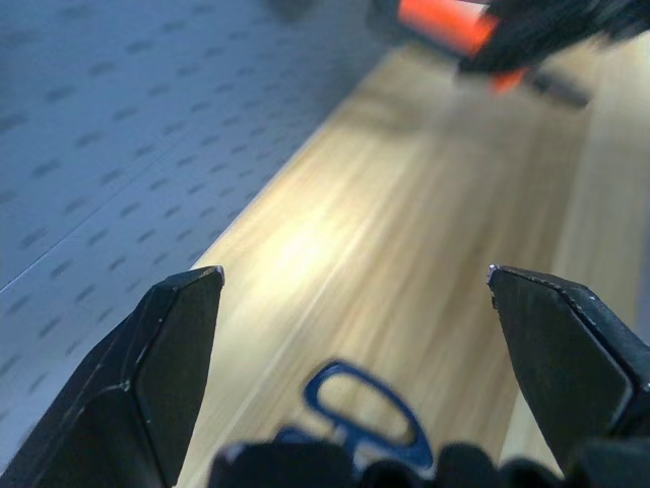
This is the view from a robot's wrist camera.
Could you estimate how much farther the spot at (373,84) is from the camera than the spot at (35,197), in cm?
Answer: Roughly 25.1 cm.
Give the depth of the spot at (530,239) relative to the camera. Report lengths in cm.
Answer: Looks like 30.5 cm.
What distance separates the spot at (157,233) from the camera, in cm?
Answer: Looks like 25.3 cm.
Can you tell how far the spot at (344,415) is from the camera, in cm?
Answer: Maybe 23.5 cm.
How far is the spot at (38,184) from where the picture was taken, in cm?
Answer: It's 17.9 cm away.
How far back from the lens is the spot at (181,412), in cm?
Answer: It's roughly 7.5 cm from the lens.
